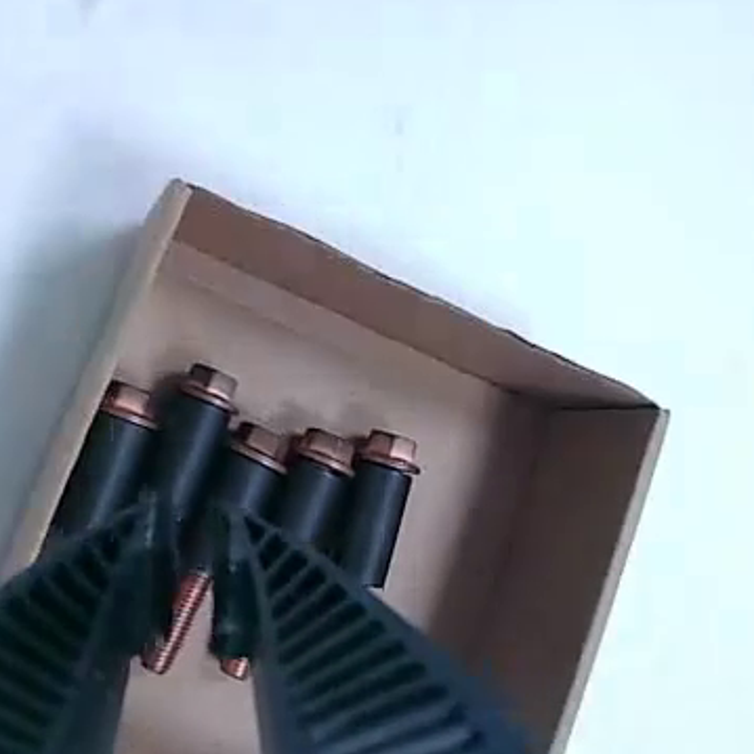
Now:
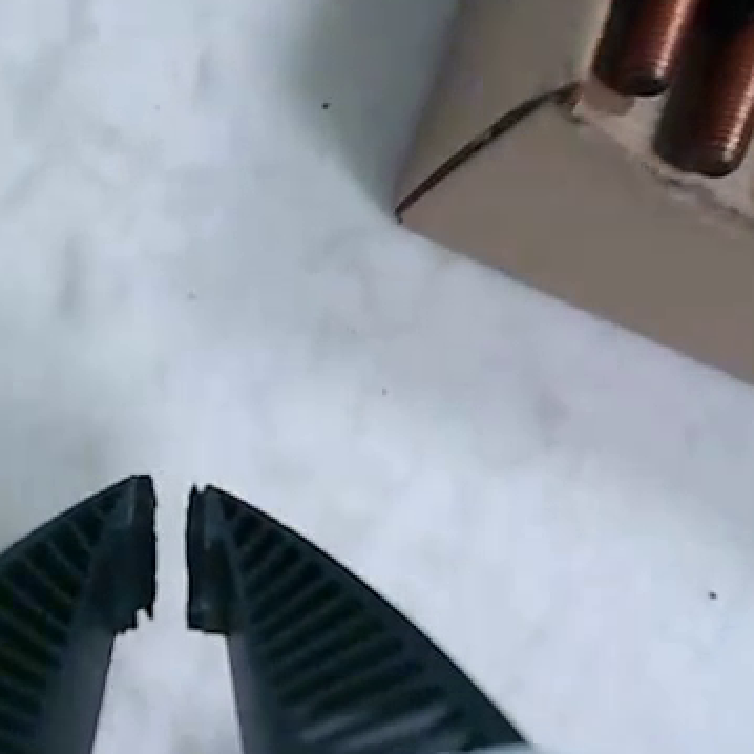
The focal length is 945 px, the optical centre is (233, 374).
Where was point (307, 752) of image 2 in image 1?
on the gripper
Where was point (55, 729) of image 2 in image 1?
on the gripper
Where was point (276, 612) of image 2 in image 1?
on the gripper
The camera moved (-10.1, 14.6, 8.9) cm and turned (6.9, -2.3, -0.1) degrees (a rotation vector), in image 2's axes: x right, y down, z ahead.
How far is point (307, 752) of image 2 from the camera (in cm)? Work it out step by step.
In image 1: it moves with the camera, so can't triangulate
Depth: about 8.5 cm
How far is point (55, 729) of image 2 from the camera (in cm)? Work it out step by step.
In image 1: it moves with the camera, so can't triangulate
Depth: about 9.4 cm
